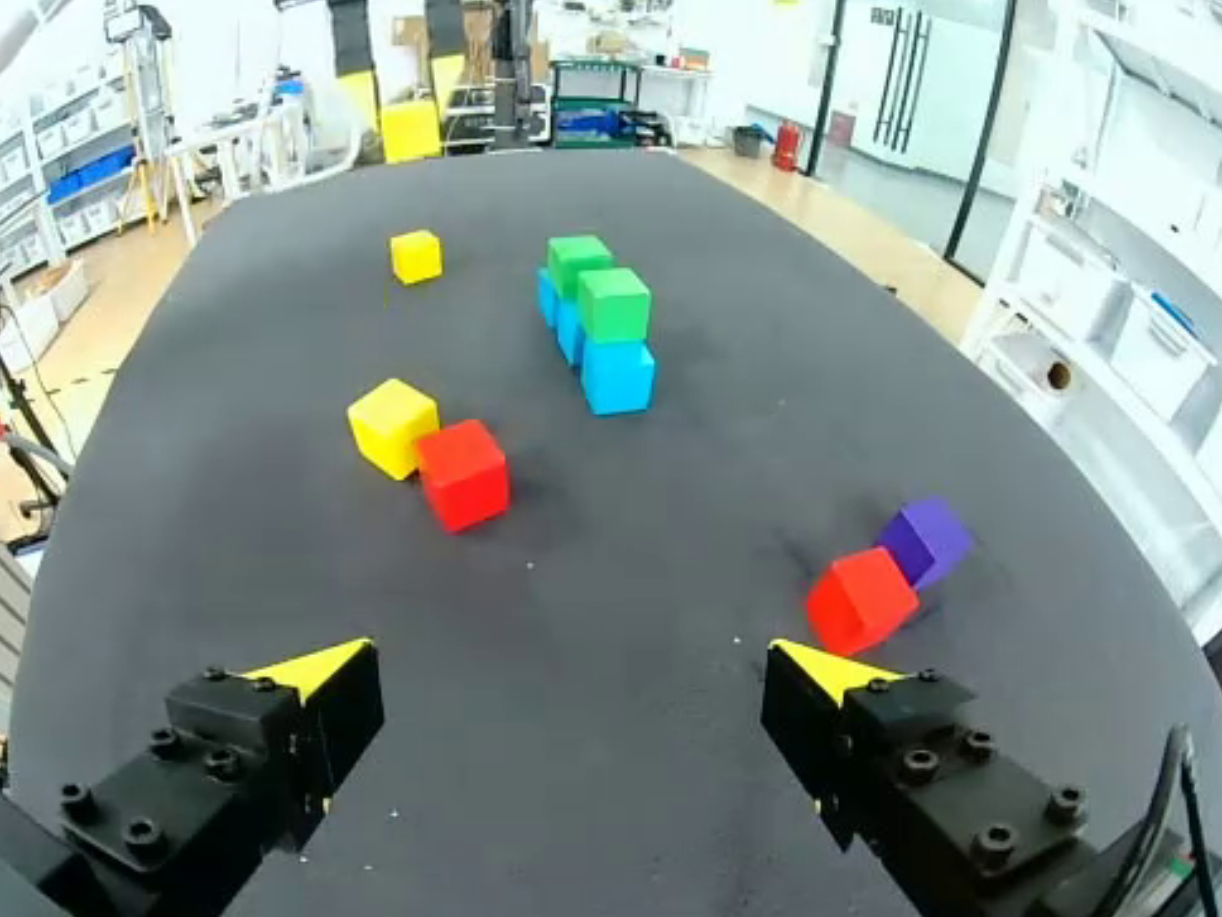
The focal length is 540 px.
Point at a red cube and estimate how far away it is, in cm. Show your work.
Location: (460, 461)
Endpoints: (447, 430), (482, 519)
Size in pixels = √((482 − 447)² + (519 − 430)²) = 96 px
Actual size ≈ 3.9 cm
Depth = focal length × actual size ÷ size in pixels = 540 × 3.9 ÷ 96 = 21.9 cm
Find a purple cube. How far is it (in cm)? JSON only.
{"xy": [925, 536], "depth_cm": 19.4}
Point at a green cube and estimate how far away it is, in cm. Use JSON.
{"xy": [617, 301], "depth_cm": 25.0}
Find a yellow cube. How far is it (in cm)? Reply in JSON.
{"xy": [392, 415], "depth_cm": 22.2}
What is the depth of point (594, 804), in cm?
14.4
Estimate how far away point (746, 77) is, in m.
3.285
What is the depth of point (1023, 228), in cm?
91.6
